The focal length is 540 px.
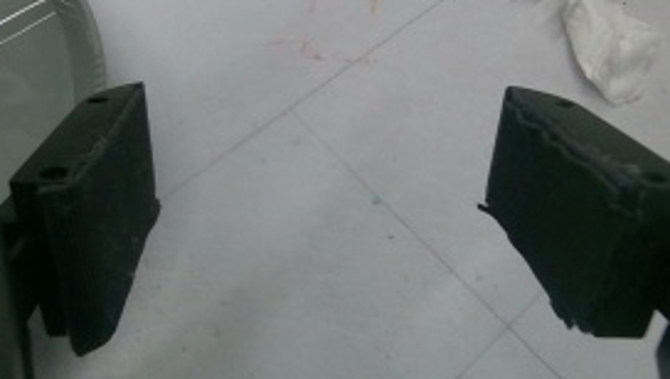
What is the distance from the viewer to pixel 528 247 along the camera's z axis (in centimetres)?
10.1

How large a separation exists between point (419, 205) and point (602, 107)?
0.237ft

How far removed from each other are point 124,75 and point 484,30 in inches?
5.05

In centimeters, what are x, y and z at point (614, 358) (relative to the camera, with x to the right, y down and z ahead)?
(7.3, 4.4, 14.8)

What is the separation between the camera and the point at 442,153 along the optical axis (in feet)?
0.565

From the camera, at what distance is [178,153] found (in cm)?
16.8

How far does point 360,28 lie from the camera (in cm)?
19.3

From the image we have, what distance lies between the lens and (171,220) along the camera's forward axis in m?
0.158

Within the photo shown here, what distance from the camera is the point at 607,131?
92 millimetres

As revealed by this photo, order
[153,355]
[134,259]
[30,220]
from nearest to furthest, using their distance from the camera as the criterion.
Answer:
[30,220]
[134,259]
[153,355]

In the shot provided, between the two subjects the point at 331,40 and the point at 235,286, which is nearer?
the point at 235,286

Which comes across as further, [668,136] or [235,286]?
[668,136]

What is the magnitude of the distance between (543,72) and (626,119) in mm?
30

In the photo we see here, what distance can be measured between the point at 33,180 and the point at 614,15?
7.50 inches

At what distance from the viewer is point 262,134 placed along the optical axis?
17.2 cm

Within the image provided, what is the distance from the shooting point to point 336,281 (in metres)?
0.153

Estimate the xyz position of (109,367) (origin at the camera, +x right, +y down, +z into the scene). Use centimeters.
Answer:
(-6.0, 4.8, 14.0)

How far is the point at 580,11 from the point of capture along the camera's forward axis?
0.641ft

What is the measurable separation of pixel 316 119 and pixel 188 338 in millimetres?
79

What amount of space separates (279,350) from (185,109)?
3.31 inches

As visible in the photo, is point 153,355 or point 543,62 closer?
point 153,355

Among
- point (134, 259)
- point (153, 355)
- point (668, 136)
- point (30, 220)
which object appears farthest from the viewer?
point (668, 136)

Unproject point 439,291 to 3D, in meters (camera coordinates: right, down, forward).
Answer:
(0.029, 0.028, 0.153)
